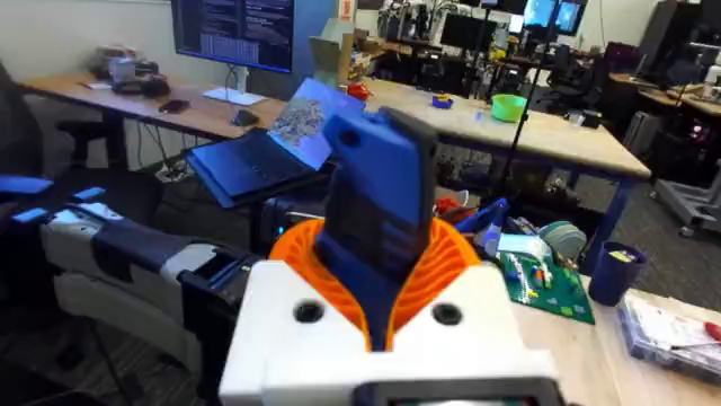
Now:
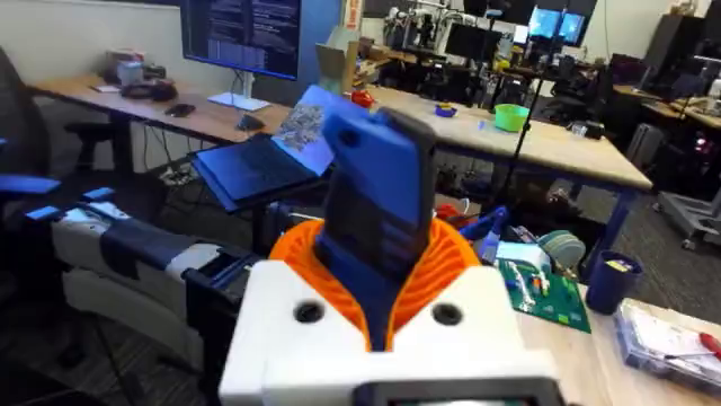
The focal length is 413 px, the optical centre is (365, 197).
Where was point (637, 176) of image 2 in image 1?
[634, 164]
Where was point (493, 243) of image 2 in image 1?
[495, 235]
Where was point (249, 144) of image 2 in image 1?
[244, 140]
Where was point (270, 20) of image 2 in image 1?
[264, 13]
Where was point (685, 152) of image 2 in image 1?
[682, 140]
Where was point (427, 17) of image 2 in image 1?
[422, 8]
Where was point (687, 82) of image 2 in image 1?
[683, 69]
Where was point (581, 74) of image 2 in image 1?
[577, 63]
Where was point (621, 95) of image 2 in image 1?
[617, 83]
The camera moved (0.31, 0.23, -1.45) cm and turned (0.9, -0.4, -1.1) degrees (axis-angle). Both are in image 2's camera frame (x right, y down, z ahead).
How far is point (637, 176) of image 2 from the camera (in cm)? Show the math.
Same point in image 1: (634, 164)
Lens distortion: small
Without the rotation = (634, 164) rotated by (-0.9, 0.4, 1.1) degrees = (638, 176)
Disparity in x = 638 - 637 = 1 px, too small to triangulate
Estimated depth ≈ 206.6 cm
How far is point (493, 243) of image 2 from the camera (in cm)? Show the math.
Same point in image 1: (495, 235)
Lens distortion: small
Without the rotation = (495, 235) rotated by (-0.9, 0.4, 1.1) degrees = (498, 244)
Disparity in x = 498 - 493 = 5 px, too small to triangulate
Estimated depth ≈ 92.5 cm
